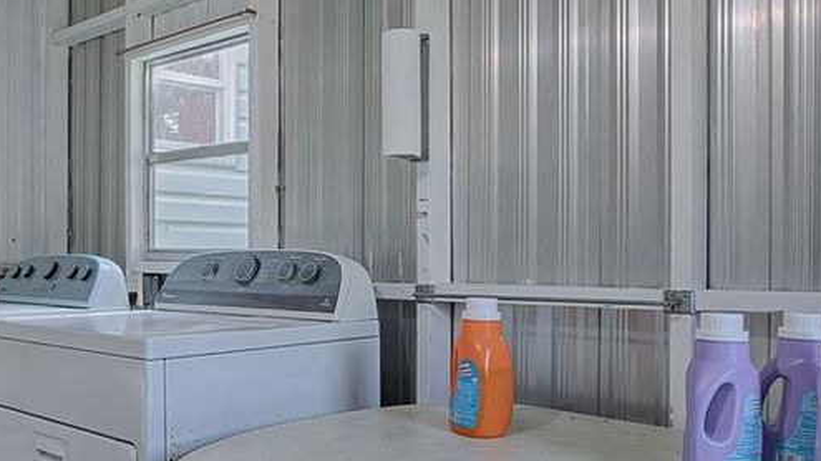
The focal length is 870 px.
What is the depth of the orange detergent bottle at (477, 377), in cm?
168.5
